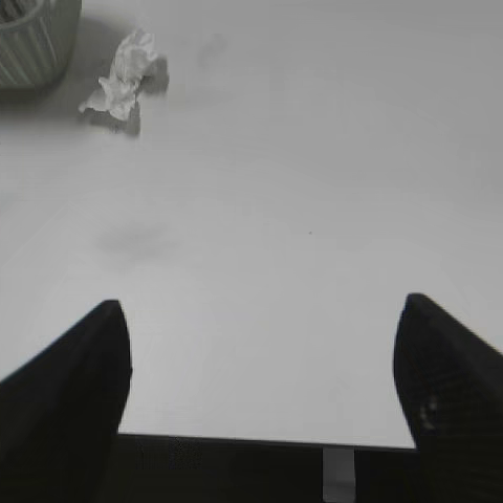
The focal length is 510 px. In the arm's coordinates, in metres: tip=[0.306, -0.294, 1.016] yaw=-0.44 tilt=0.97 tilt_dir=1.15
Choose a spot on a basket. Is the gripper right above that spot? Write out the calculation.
Basket: pixel (7, 42)
Going straight down, the gripper lands at: (269, 467)
Error right in the image ≈ -0.191 m
Error up in the image ≈ 0.285 m
Image right, in the arm's axes = (cos(yaw), sin(yaw)) = (cos(-0.44), sin(-0.44)) = (0.905, -0.426)
Image up, in the arm's axes = (-sin(yaw), cos(yaw)) = (0.426, 0.905)
Move = error right · image right + error up · image up = -0.191 · (0.905, -0.426) + 0.285 · (0.426, 0.905) = (-0.051, 0.339) m
New position = tip + move = (0.306, -0.294) + (-0.051, 0.339) = (0.255, 0.045) m
Length of the move = √((-0.051)² + 0.339²) = 0.343 m
Lined up (within 0.02 m)? 0.343 ≥ 0.02, so no
